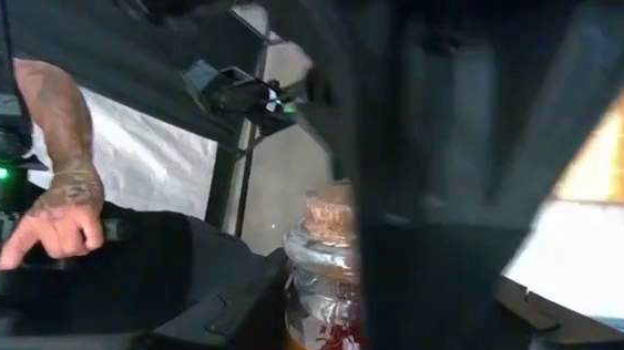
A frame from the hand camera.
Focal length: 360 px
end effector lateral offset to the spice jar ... Left 11 millimetres.
